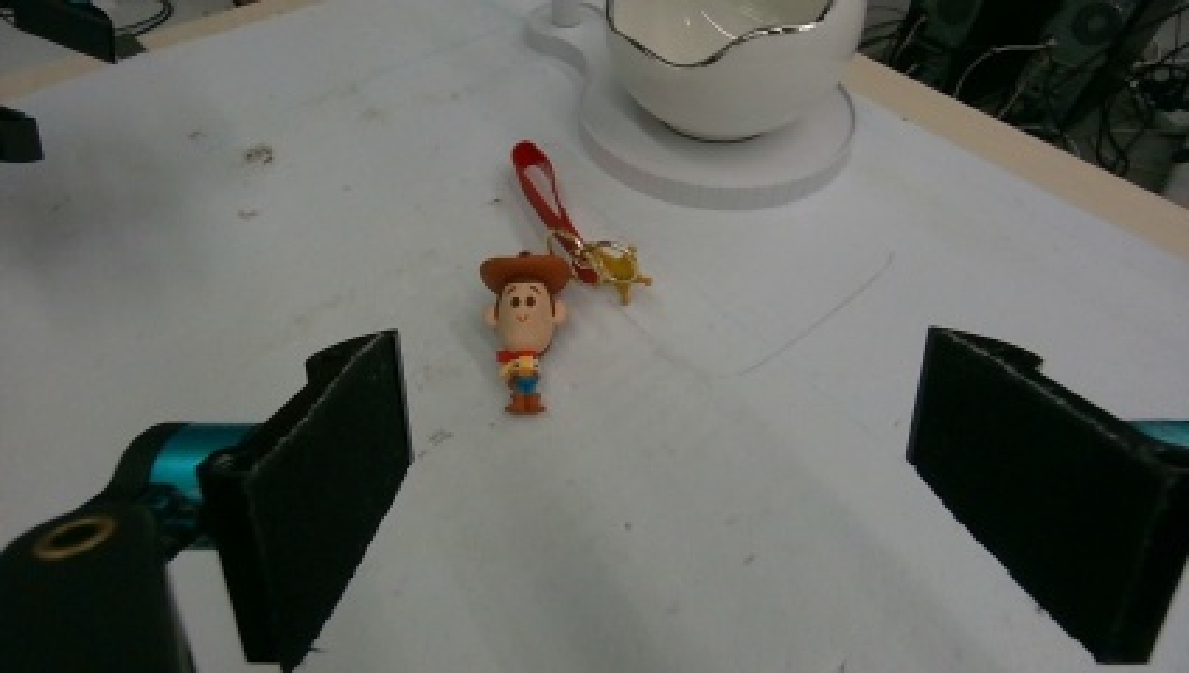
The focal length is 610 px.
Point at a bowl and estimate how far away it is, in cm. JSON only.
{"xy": [736, 54], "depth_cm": 27.6}
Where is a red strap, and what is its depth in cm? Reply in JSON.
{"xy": [542, 192], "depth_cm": 34.0}
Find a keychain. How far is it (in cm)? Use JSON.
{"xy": [539, 301], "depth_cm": 26.0}
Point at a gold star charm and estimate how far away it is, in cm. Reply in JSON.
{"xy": [618, 264], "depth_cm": 27.7}
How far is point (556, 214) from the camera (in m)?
0.302
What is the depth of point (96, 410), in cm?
25.8
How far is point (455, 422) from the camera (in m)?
0.251
